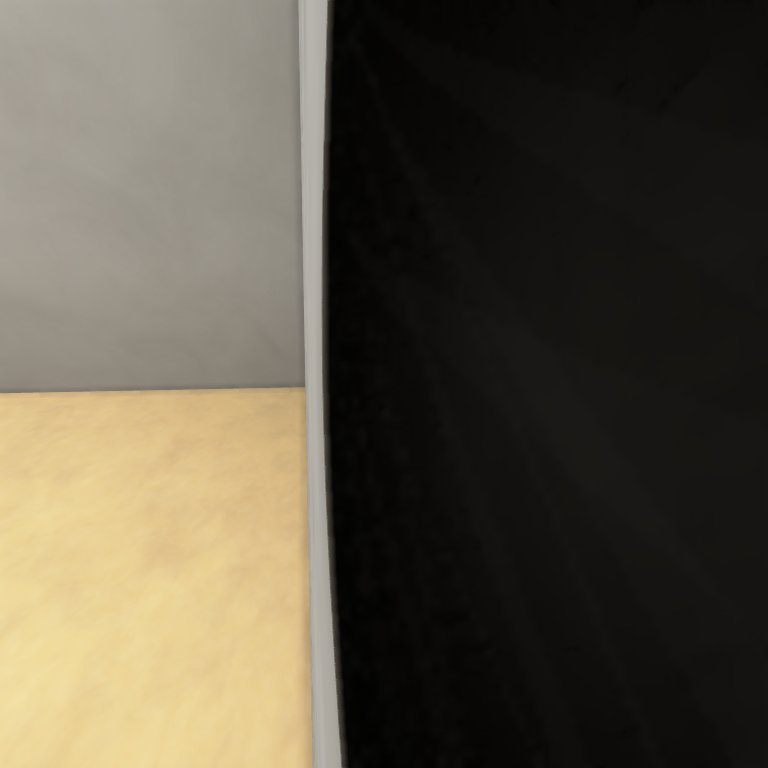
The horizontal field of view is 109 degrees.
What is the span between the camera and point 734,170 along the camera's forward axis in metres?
0.040

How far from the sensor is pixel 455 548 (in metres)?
0.118

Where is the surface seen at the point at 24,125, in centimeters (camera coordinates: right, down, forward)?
(-129.0, -92.8, 97.7)

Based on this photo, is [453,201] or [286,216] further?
[286,216]

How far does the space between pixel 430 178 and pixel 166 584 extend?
1323mm

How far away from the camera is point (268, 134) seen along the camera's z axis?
1.137 metres

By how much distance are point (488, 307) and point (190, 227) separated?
1.636 m

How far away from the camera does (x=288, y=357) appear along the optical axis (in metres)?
1.741

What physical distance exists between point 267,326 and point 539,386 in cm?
171.9

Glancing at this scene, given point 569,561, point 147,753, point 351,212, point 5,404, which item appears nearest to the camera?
point 569,561

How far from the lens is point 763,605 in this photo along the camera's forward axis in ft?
0.125

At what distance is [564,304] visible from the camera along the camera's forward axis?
0.218ft

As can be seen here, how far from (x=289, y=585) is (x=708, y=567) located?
1.199m

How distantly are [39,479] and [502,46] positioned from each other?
186.1 cm

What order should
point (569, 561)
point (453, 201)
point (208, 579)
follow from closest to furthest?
1. point (569, 561)
2. point (453, 201)
3. point (208, 579)

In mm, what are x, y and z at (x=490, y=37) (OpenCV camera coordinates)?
(35, -115, 90)

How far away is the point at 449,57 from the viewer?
0.115 metres

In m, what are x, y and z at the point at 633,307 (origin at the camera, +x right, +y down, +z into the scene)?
(0.048, -0.015, 0.053)

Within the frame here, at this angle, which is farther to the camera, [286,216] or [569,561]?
[286,216]

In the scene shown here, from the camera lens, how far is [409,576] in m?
0.172

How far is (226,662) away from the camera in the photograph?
0.784 meters

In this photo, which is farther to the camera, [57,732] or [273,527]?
[273,527]

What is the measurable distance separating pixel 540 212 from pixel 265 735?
3.854ft
